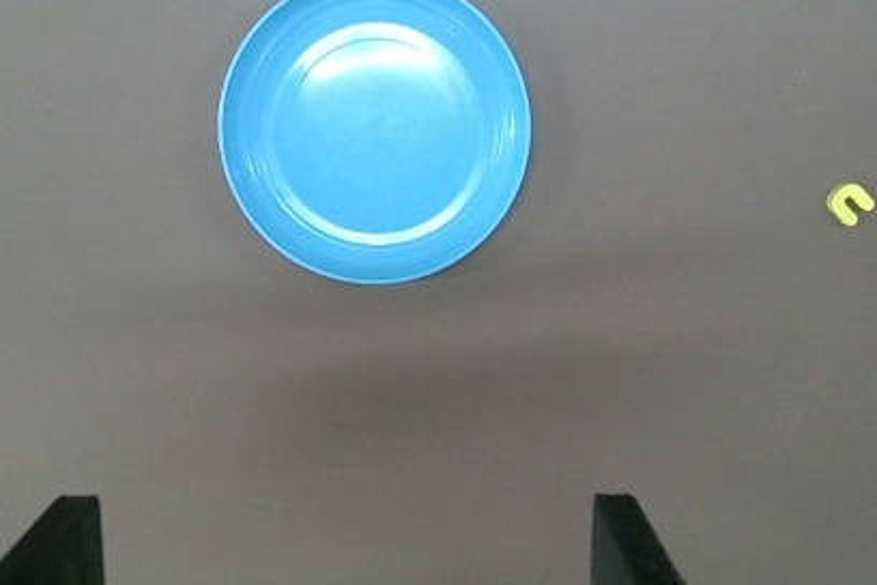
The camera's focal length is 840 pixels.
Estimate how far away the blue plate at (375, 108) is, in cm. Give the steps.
Real size: about 19.6 cm
Edges: (220, 126), (529, 126)
Size in pixels = 529 - 220 = 309 px
Depth = focal length * real size / size in pixels = 840 * 19.6 / 309 = 53.3 cm
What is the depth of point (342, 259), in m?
0.544
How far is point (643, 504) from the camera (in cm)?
57.2
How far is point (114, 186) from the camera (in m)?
0.559
